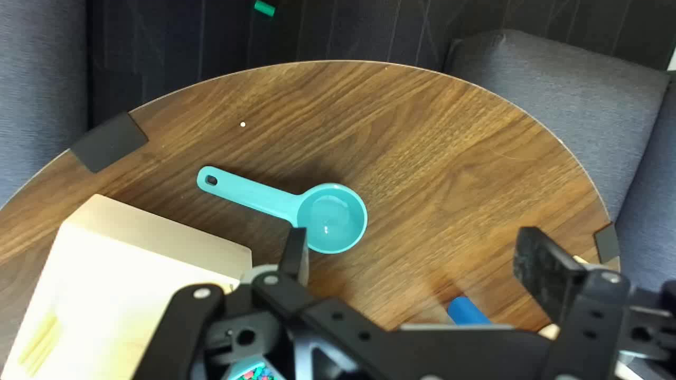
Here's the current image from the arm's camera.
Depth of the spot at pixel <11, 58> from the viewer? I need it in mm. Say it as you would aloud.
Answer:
Eight hundred seventy-seven millimetres.
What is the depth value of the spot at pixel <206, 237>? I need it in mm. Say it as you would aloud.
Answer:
Three hundred twenty-nine millimetres.
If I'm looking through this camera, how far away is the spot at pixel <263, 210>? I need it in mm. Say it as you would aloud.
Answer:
Three hundred nineteen millimetres.
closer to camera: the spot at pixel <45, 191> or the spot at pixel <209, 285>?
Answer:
The spot at pixel <209, 285>.
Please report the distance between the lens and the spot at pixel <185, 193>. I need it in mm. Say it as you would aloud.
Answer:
Three hundred twenty-one millimetres.
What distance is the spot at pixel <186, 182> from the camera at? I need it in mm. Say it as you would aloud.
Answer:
Three hundred eighteen millimetres.
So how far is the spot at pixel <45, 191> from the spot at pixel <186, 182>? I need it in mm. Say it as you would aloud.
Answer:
One hundred three millimetres.
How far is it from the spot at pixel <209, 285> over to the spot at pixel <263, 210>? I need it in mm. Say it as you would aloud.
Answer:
Two hundred nine millimetres.
